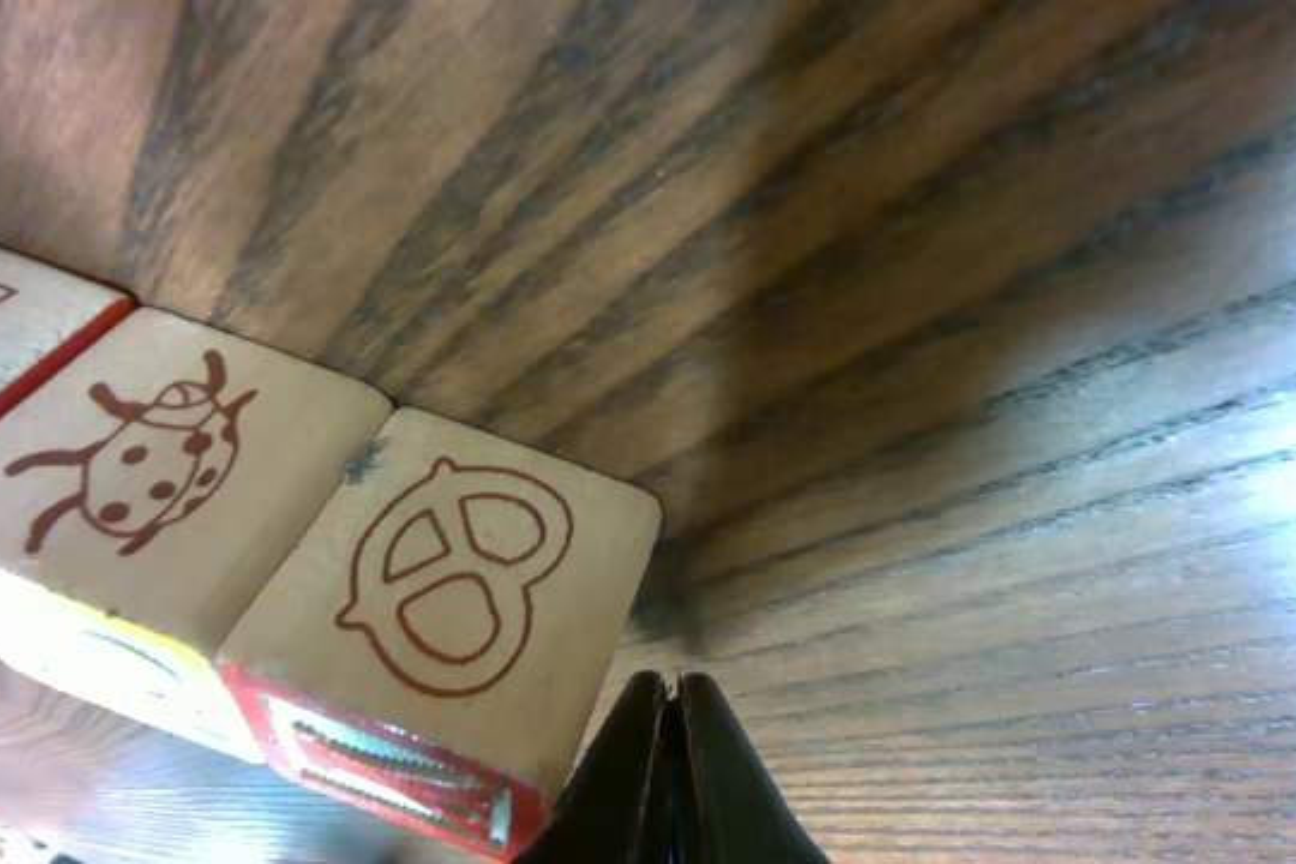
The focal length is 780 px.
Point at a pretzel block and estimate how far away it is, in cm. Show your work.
Location: (418, 651)
Opposite edges: (281, 567), (598, 685)
Apparent size = sqrt((598 - 281)**2 + (685 - 567)**2) = 338 px
Actual size ~ 3.1 cm
Depth = focal length * actual size / apparent size = 780 * 3.1 / 338 = 7.2 cm
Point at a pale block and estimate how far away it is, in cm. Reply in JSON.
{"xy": [3, 315], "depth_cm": 7.7}
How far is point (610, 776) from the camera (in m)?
0.067
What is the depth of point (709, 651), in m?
0.099
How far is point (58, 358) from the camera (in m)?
0.077
